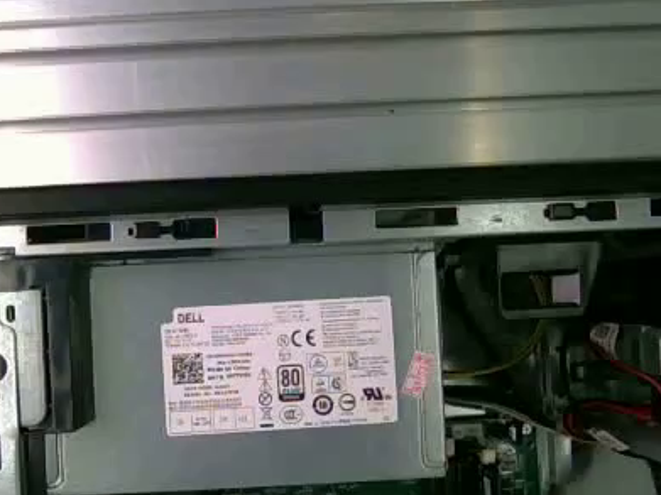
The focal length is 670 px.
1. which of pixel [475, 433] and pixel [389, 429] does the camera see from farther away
Pixel [475, 433]
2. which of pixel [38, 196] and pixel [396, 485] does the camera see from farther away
Pixel [396, 485]
